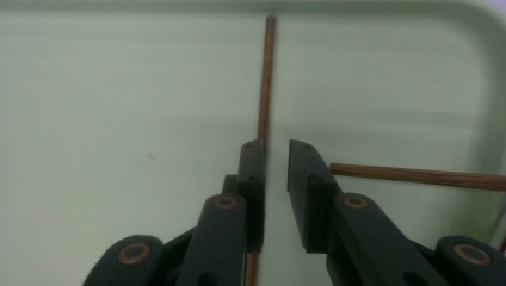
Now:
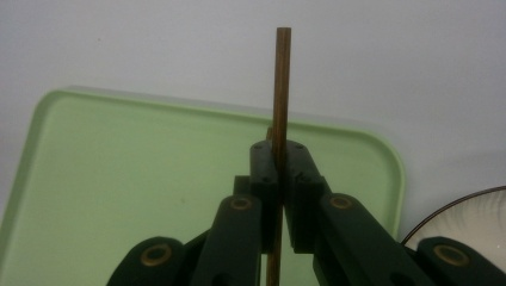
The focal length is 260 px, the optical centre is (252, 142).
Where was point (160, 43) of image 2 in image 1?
out of view
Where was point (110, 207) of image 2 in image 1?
[40, 177]
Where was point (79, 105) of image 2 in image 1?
out of view
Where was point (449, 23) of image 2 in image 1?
out of view
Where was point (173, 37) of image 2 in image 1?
out of view
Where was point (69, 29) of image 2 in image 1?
out of view
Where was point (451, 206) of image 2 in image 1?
out of view
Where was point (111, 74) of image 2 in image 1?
out of view
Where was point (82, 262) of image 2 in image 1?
[20, 253]
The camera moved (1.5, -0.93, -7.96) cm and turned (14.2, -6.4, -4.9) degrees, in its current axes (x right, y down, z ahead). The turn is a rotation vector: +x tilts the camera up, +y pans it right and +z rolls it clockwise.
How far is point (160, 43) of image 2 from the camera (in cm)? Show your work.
Same point in image 1: out of view, so can't triangulate
Estimated depth ≈ 26.6 cm
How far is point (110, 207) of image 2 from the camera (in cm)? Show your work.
Same point in image 1: (40, 177)
Lens distortion: small
Corrected for the turn = (40, 177) rotated by (-14.2, 6.4, 4.9) degrees = (70, 223)
Disparity in x = 70 − 110 = -40 px
Pixels from centre = 70 − 252 = -182 px
Depth = (focal length × move right − pixels from centre × move ahead) ÷ disparity = (260 × 1.5 − (-182) × (-7.96)) ÷ (-40) = (390 − 1448.72) ÷ (-40) = -1058.72 ÷ (-40) = 26.5 cm
